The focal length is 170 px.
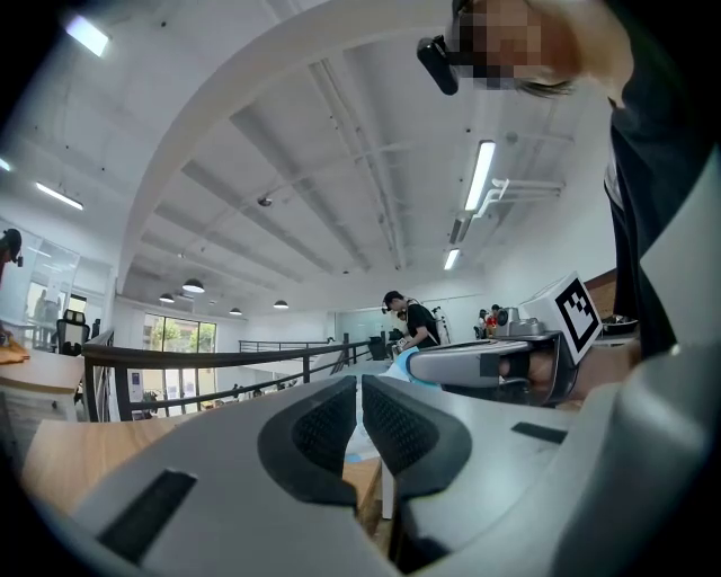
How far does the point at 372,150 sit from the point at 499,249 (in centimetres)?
464.2

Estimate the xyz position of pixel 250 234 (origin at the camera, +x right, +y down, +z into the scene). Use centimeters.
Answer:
(-301.6, -151.5, 408.8)

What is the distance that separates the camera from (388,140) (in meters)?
1.94

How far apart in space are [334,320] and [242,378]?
587.4 cm

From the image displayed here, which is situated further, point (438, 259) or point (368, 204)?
point (438, 259)

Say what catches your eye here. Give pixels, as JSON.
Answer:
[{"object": "packet", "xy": [402, 361]}]

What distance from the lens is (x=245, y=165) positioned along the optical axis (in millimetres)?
2193

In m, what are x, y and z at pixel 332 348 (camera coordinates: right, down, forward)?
(-0.366, 0.786, 2.180)

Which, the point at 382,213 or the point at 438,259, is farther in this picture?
the point at 438,259

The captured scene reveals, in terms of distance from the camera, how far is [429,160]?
220.6 cm

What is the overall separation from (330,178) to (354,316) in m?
4.94

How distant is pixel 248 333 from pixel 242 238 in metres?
4.98

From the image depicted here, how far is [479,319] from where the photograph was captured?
4.67 m

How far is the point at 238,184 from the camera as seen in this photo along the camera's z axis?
2.55 metres

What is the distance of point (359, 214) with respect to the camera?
12.243ft

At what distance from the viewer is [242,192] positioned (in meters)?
2.77

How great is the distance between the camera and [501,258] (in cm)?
408.3

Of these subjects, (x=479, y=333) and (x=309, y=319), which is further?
(x=309, y=319)
